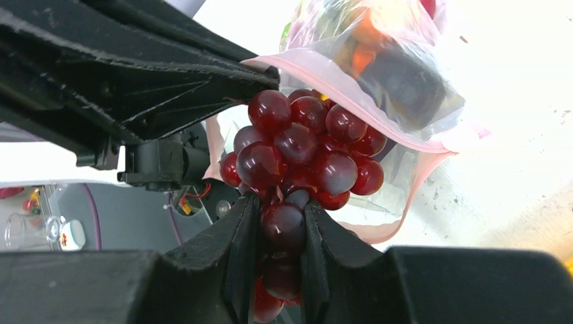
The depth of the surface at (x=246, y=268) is 95 millimetres.
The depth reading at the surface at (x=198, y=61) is 126 millimetres.
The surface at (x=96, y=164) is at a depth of 145 millimetres.
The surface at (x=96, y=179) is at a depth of 366 millimetres.
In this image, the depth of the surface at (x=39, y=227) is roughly 717 millimetres.
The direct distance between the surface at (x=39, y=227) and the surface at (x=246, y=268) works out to 869 millimetres.
